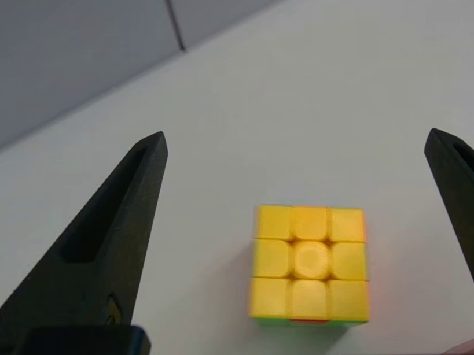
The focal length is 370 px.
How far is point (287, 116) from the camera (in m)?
0.29
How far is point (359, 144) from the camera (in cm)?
27.8
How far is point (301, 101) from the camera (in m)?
0.30
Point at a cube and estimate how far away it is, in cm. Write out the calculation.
Position in the image: (309, 275)
Opposite edges: (309, 324), (312, 206)
Span in pixels = √((312 − 309)² + (324 − 206)²) = 118 px
Real span ≈ 5.6 cm
Distance = focal length × real span / span in pixels = 370 × 5.6 / 118 = 17.6 cm
